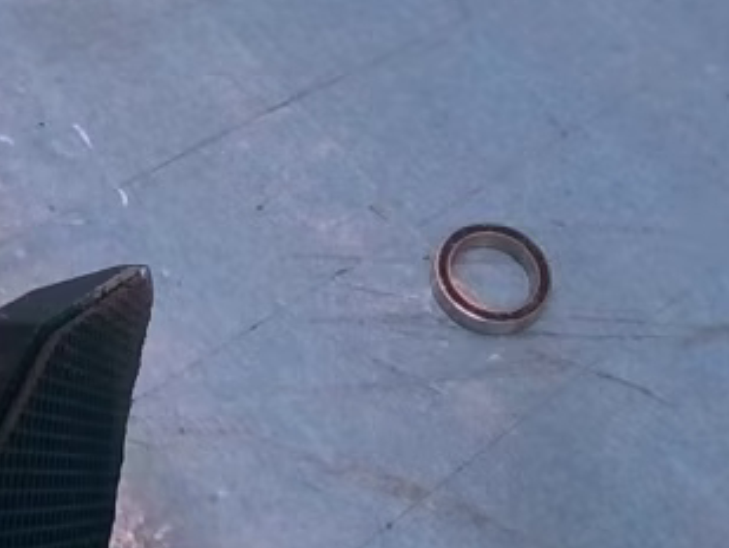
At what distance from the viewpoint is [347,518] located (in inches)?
5.69

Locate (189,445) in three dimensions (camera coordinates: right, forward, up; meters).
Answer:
(-0.027, 0.146, -0.026)

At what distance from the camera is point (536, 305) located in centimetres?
16.6

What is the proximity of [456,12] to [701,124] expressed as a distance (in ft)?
0.195

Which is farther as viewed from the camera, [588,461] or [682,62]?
[682,62]

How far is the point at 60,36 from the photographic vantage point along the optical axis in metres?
0.185

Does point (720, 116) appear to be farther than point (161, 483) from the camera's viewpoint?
Yes

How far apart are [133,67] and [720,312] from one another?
12.3 centimetres

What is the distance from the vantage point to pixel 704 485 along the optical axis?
15.7 centimetres

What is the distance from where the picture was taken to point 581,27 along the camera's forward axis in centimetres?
21.1

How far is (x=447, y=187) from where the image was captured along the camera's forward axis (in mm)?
180

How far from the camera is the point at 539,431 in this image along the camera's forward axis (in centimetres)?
15.7

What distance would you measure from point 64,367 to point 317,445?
0.076 metres

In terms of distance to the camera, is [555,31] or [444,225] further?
[555,31]

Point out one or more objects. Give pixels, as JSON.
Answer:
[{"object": "tiny loose metal ring", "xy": [494, 275]}]

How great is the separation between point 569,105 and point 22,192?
112mm

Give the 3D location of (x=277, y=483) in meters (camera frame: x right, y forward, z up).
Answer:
(-0.013, 0.146, -0.032)

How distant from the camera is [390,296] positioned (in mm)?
166
